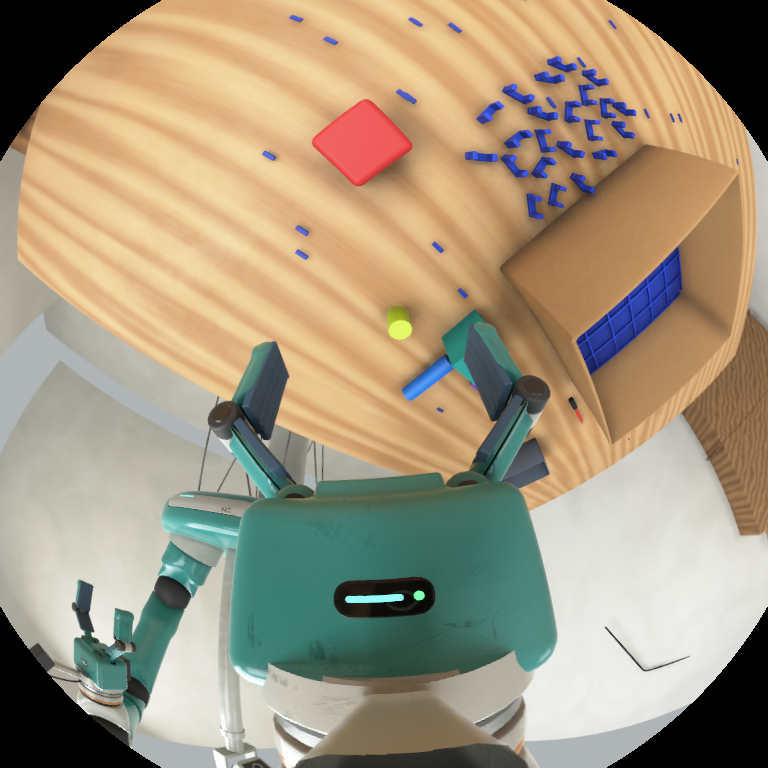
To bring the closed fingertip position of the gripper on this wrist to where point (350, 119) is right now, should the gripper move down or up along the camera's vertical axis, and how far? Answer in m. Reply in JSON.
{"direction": "up", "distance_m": 0.162}

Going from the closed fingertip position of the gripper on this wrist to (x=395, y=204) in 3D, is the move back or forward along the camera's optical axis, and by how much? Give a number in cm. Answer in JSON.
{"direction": "forward", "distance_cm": 7.5}

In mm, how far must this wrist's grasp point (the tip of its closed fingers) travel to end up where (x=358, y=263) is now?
157

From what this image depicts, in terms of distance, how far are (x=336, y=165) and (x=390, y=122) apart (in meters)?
0.051

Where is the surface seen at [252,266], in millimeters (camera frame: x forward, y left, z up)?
(240, 139, 124)

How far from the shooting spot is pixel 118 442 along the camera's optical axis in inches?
48.88

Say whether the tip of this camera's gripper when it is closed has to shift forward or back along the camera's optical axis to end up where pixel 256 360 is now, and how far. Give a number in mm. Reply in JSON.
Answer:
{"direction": "back", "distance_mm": 21}

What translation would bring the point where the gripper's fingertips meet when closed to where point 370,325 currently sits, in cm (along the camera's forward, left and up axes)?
(16.9, 1.0, 5.0)

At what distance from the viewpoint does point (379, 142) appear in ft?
0.432

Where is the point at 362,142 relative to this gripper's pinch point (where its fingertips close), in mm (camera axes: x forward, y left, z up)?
(-4, 10, 149)

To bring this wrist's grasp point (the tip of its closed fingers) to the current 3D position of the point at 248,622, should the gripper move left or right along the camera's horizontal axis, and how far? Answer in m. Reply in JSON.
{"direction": "left", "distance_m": 0.022}

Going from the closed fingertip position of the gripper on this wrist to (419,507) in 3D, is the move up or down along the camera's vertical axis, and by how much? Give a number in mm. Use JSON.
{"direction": "down", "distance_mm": 44}

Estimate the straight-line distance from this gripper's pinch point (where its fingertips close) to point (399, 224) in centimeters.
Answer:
16.2

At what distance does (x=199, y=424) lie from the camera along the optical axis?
1.579 meters

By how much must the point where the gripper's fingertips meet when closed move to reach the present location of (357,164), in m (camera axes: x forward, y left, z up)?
(0.008, 0.013, 0.136)

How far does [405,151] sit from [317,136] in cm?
6.3

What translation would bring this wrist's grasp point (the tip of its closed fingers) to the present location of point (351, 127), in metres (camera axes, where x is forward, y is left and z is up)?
(-0.013, 0.017, 0.158)

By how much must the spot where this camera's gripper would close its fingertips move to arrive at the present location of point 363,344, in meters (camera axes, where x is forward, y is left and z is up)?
(0.187, 0.020, 0.030)

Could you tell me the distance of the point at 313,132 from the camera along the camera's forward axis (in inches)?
6.05

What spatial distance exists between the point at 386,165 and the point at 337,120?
0.051m
